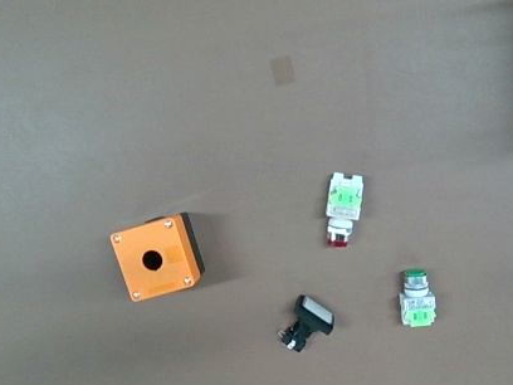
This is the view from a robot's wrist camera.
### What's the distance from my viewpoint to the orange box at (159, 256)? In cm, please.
52.5 centimetres from the camera.

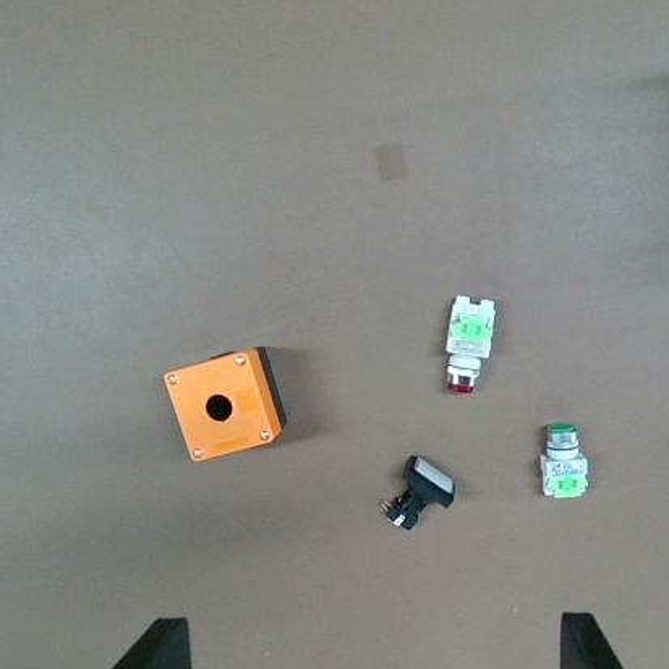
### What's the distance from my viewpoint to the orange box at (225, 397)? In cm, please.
50.8 centimetres from the camera.

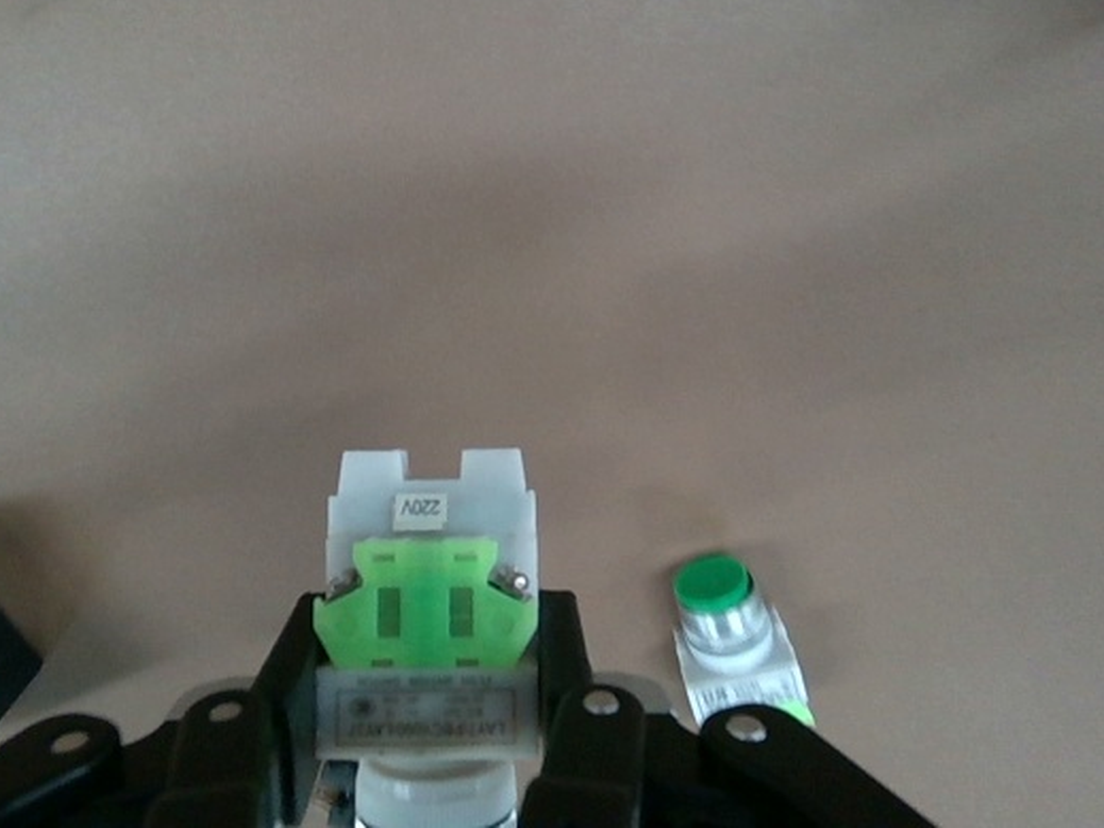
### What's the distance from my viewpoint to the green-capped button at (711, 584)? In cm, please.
26.6 centimetres from the camera.

